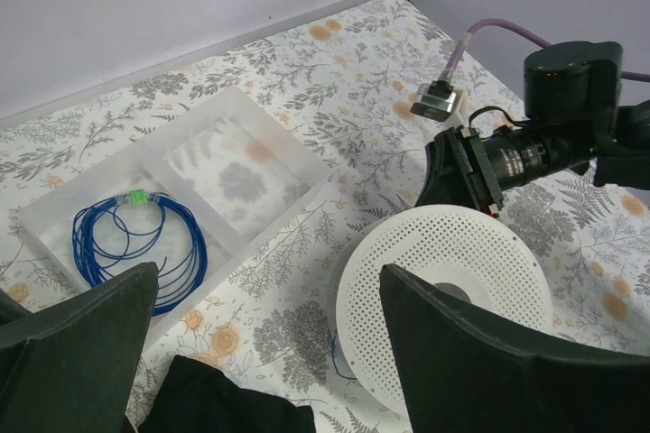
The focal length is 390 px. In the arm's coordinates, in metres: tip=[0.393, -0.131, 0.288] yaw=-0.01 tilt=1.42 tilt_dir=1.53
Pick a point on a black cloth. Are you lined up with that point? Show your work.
Black cloth: at (201, 403)
Going straight down, the gripper lands at: (217, 378)
Offset right in the image ≈ -0.013 m
Offset up in the image ≈ -0.022 m
Image right, in the arm's axes = (cos(yaw), sin(yaw)) = (cos(-0.01), sin(-0.01)) = (1.000, -0.010)
Image up, in the arm's axes = (-sin(yaw), cos(yaw)) = (0.010, 1.000)
Move = offset right × image right + offset up × image up = -0.013 × (1.000, -0.010) + (-0.022) × (0.010, 1.000) = (-0.013, -0.022) m
Goal = tip + move = (0.393, -0.131) + (-0.013, -0.022) = (0.380, -0.153) m
Length of the move = √((-0.013)² + (-0.022)²) = 0.026 m
Lined up (within 0.02 m)? 0.026 ≥ 0.02, so no
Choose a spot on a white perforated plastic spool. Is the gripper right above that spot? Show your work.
White perforated plastic spool: at (443, 241)
Going straight down, the gripper lands at: (217, 378)
Offset right in the image ≈ 0.194 m
Offset up in the image ≈ 0.110 m
Image right, in the arm's axes = (cos(yaw), sin(yaw)) = (cos(-0.01), sin(-0.01)) = (1.000, -0.010)
Image up, in the arm's axes = (-sin(yaw), cos(yaw)) = (0.010, 1.000)
Move = offset right × image right + offset up × image up = 0.194 × (1.000, -0.010) + 0.110 × (0.010, 1.000) = (0.195, 0.108) m
Goal = tip + move = (0.393, -0.131) + (0.195, 0.108) = (0.588, -0.023) m
Length of the move = √(0.195² + 0.108²) = 0.223 m
Lined up (within 0.02 m)? 0.223 ≥ 0.02, so no
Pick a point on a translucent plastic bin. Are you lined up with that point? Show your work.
Translucent plastic bin: at (220, 158)
Going straight down, the gripper lands at: (217, 378)
Offset right in the image ≈ -0.017 m
Offset up in the image ≈ 0.269 m
Image right, in the arm's axes = (cos(yaw), sin(yaw)) = (cos(-0.01), sin(-0.01)) = (1.000, -0.010)
Image up, in the arm's axes = (-sin(yaw), cos(yaw)) = (0.010, 1.000)
Move = offset right × image right + offset up × image up = -0.017 × (1.000, -0.010) + 0.269 × (0.010, 1.000) = (-0.014, 0.269) m
Goal = tip + move = (0.393, -0.131) + (-0.014, 0.269) = (0.379, 0.138) m
Length of the move = √((-0.014)² + 0.269²) = 0.269 m
Lined up (within 0.02 m)? 0.269 ≥ 0.02, so no
